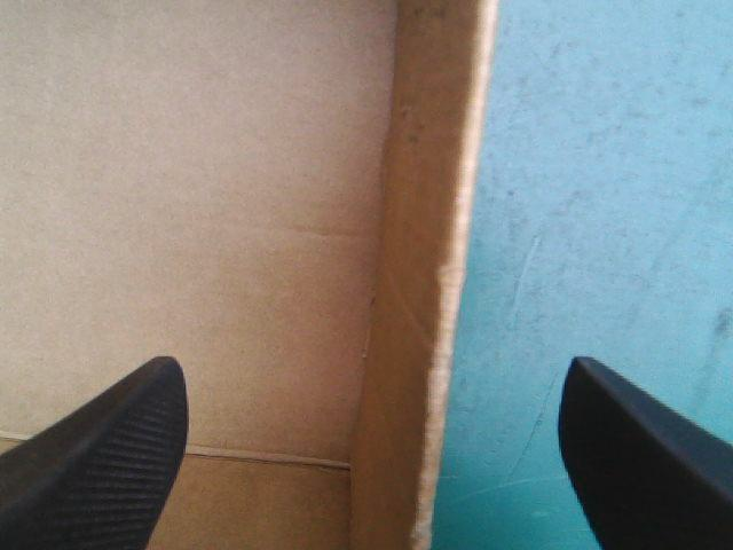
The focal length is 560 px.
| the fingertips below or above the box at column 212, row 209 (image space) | below |
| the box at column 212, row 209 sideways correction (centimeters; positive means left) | 5.3 |
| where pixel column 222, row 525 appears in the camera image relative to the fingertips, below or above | below |
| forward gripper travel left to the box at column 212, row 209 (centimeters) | 8.1 |
